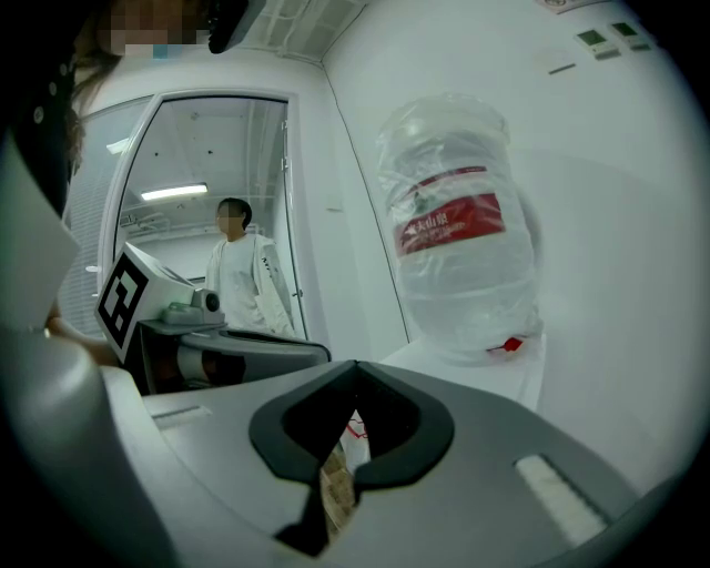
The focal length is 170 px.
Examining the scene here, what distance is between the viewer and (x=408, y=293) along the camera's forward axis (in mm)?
294

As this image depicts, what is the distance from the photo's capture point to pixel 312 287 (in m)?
0.723

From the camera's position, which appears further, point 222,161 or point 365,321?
point 222,161

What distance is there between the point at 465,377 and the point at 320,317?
0.614m

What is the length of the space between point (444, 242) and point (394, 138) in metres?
0.180

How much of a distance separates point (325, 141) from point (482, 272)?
1080 mm

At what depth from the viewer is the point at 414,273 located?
260mm

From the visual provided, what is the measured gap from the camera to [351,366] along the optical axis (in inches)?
3.72

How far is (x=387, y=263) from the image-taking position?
2.064 feet

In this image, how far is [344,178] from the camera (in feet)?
2.575

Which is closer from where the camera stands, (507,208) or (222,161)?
(507,208)

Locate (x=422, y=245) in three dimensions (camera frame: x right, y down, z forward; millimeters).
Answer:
(94, -53, 232)

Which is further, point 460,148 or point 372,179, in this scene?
point 372,179

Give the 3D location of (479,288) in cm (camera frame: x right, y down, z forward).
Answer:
(15.9, 0.9, 19.0)

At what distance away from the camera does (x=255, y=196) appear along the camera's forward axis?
2.858m

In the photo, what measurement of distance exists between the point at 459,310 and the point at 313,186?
0.835 metres

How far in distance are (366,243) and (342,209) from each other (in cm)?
26.2

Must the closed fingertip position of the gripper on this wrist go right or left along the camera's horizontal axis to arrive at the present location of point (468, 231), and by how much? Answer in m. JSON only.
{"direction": "right", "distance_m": 0.147}

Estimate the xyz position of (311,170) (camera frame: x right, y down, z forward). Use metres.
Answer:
(-0.241, -0.580, 0.759)

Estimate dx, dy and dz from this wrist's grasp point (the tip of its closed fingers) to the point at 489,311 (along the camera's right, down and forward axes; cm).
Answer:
(18.5, -1.4, 8.4)

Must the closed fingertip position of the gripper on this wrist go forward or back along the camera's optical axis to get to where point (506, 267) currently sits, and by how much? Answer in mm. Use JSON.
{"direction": "forward", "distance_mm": 66}

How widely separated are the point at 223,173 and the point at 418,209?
11.956ft

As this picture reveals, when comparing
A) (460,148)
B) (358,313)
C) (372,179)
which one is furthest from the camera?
(358,313)

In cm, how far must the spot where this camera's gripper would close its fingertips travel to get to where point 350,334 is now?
70.8

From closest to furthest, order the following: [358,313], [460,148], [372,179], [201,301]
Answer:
[201,301] → [460,148] → [372,179] → [358,313]

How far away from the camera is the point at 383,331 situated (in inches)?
27.91

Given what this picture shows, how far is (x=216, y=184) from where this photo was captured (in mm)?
2337
